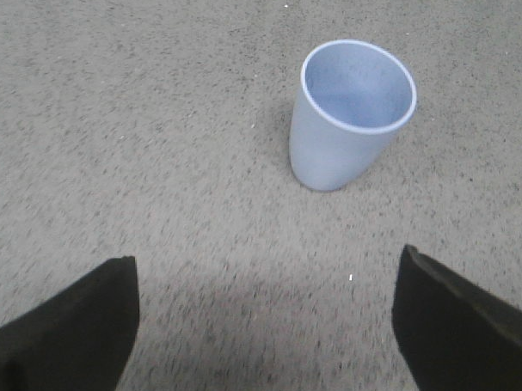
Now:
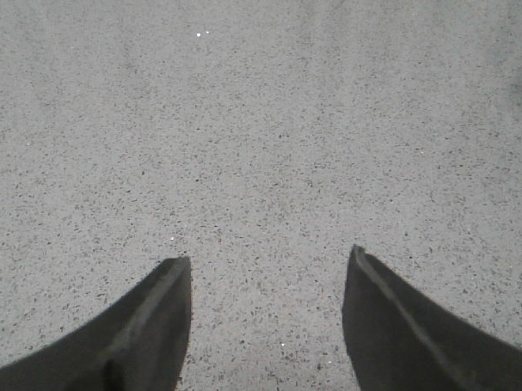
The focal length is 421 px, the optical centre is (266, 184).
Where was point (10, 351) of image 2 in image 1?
out of view
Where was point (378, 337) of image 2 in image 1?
on the gripper
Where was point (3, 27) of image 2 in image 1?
out of view
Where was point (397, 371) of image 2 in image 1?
on the gripper
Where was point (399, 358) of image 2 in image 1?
on the gripper
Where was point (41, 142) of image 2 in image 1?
out of view
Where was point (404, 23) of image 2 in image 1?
hidden
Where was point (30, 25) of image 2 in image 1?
out of view
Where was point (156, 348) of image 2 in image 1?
on the gripper
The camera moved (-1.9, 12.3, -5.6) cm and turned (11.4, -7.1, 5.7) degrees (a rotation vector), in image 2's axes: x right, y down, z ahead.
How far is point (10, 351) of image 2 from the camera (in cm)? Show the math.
In image 1: out of view, so can't triangulate
Depth ≈ 27.3 cm
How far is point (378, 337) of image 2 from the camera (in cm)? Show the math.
In image 1: it moves with the camera, so can't triangulate
Depth ≈ 9.5 cm
